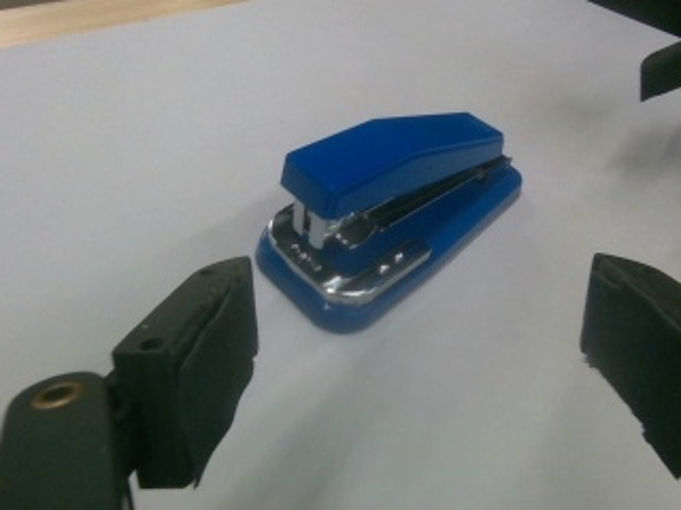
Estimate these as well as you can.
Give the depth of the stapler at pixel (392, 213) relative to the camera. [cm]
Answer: 17.6 cm
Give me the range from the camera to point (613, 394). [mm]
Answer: 162 mm
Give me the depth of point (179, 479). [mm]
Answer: 71 mm
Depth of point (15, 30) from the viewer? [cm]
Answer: 32.8 cm
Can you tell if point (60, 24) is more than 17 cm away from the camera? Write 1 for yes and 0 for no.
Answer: 1
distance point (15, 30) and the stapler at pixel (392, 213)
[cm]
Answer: 31.4 cm
